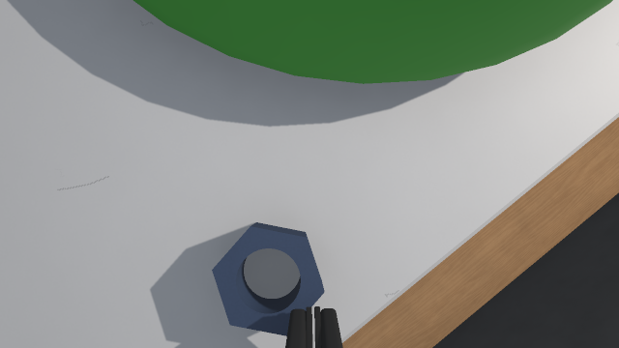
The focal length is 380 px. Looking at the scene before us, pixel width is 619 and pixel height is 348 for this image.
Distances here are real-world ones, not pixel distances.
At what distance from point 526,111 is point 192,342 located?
0.15 meters

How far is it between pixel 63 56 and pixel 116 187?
0.05 meters

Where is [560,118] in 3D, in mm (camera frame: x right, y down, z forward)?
(95, -21, 146)

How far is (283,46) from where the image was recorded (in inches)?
4.89

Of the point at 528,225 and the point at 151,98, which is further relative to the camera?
the point at 528,225

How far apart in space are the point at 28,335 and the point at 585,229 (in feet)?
2.87

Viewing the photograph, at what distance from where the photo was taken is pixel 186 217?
0.461 ft

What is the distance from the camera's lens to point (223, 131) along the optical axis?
142 millimetres

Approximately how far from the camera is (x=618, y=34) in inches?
5.82

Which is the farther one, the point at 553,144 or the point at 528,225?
the point at 528,225

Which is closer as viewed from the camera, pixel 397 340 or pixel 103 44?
pixel 103 44

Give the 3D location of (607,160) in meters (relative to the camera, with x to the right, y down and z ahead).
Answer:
(0.602, -0.026, 0.774)

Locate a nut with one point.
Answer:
(258, 306)

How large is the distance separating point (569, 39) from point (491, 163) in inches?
2.25

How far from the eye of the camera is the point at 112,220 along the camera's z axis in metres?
0.14

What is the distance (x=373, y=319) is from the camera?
2.456ft

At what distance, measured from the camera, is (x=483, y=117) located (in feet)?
0.48

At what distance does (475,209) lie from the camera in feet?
0.47
